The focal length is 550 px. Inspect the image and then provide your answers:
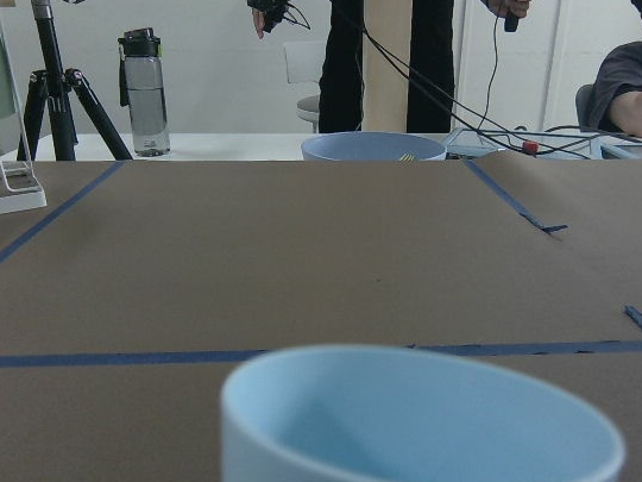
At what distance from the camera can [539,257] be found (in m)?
0.395

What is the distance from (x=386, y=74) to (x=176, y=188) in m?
0.755

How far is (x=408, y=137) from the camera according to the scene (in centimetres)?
82.7

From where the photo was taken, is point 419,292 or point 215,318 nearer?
point 215,318

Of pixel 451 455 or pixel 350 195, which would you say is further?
pixel 350 195

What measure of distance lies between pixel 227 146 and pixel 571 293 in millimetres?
944

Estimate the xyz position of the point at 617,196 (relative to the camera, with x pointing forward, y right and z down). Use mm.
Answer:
(526, 288, -43)

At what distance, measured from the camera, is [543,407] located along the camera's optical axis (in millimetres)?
153

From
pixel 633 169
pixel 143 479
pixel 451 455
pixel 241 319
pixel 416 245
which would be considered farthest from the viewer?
pixel 633 169

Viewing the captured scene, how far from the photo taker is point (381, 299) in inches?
13.31

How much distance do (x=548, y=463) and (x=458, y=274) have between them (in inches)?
9.12

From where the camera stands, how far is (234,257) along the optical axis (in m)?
0.398

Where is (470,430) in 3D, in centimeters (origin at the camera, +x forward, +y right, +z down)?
(15.3, 4.2, 5.3)

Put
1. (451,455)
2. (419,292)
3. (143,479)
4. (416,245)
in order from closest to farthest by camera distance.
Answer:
(451,455) → (143,479) → (419,292) → (416,245)

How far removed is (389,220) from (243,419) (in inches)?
13.89

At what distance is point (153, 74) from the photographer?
3.472ft

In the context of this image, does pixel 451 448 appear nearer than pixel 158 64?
Yes

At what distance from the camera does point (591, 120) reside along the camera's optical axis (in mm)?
1427

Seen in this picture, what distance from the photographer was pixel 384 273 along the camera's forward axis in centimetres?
37.4

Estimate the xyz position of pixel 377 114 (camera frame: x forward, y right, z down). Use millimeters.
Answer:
(1211, 124, -276)

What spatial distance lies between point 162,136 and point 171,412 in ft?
3.088

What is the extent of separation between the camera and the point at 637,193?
1.764 feet

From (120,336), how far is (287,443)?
17.9 centimetres
